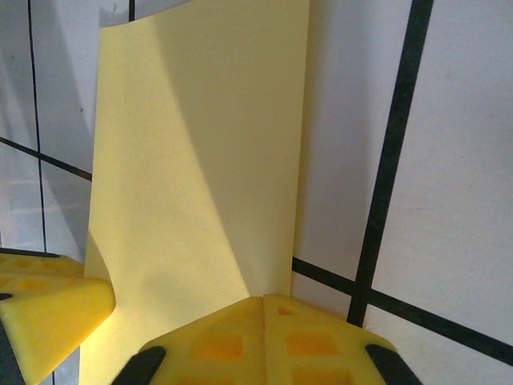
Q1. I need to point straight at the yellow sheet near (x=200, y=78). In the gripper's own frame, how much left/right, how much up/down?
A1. Left 1.9 cm, up 6.1 cm.

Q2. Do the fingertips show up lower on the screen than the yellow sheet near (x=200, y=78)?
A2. Yes.

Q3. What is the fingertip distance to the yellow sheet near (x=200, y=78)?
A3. About 7.4 cm.

